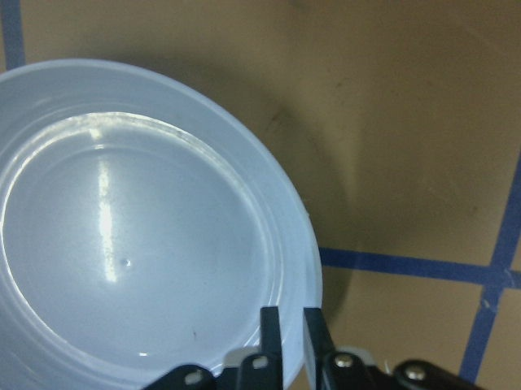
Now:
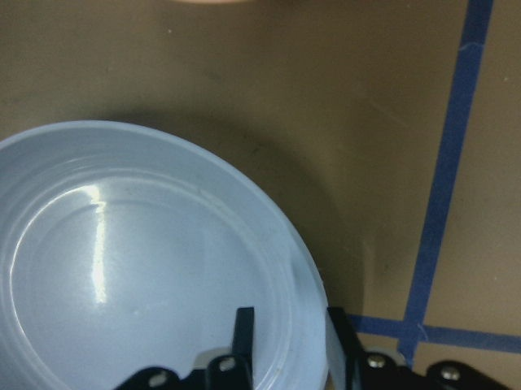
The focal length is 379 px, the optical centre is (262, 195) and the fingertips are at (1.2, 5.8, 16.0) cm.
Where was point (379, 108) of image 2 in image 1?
[480, 33]
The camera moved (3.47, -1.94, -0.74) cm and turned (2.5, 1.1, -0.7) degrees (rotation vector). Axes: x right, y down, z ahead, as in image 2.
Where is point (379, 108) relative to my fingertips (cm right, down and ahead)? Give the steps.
Match in image 1: (480, 33)
Lens distortion: small
Without the rotation = (480, 33) rotated by (-2.5, -1.1, 0.7) degrees = (469, 56)
Disparity in x = 469 − 379 = 90 px
Pixels from centre = 469 − 262 = 207 px
Depth = (focal length × move right − pixels from centre × move ahead) / disparity = (379 × 3.47 − 207 × (-0.74)) / 90 = (1315.13 − (-153.18)) / 90 = 1468.31 / 90 = 16.3 cm
Right of the camera = (x − centre x) × depth / focal length = (379 − 262) × 16.3 / 379 = 5.0 cm
Down from the camera = (y − centre y) × depth / focal length = (108 − 195) × 16.3 / 379 = -3.7 cm
Offset = (right, down, depth) − fingertips = (5.0, -3.7, 16.3) − (1.2, 5.8, 16.0) = (3.8, -9.5, 0.3) cm
Between the fingers? no
